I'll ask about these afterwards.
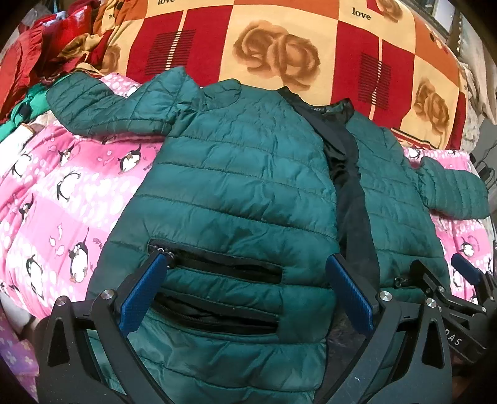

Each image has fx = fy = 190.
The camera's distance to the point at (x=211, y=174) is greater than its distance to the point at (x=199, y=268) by 2.0 inches.
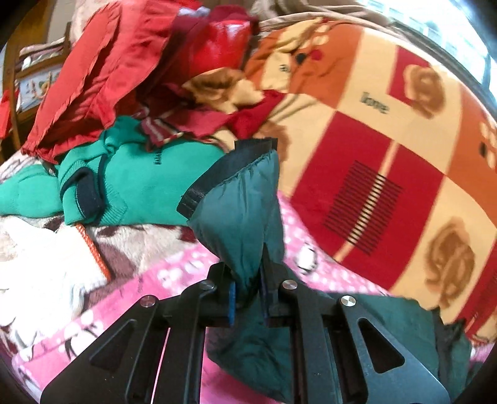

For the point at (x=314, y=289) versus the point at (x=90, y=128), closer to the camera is the point at (x=90, y=128).
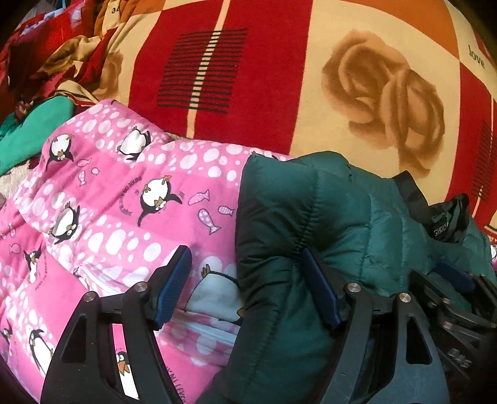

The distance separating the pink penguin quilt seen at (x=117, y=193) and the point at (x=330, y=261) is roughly 8.1 inches.
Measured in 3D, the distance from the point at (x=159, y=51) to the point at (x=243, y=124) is 7.9 inches.
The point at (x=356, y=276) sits 3.7 inches from the camera.
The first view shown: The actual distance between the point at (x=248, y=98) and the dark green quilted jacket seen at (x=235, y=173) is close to 7.9 inches.
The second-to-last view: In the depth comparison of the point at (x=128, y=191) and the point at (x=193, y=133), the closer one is the point at (x=128, y=191).
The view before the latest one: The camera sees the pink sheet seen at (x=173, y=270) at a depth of 7.1 inches.
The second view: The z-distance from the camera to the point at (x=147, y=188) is 7.5 inches.
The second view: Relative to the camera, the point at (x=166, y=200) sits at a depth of 7.8 inches.
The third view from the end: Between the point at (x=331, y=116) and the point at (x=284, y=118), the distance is 4.8 inches.
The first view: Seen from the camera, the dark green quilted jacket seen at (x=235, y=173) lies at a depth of 7.8 inches.
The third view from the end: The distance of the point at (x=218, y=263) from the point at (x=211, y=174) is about 3.6 inches.
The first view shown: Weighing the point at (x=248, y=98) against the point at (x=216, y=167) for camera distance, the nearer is the point at (x=216, y=167).
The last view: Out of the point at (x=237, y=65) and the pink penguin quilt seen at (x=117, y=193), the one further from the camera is the point at (x=237, y=65).
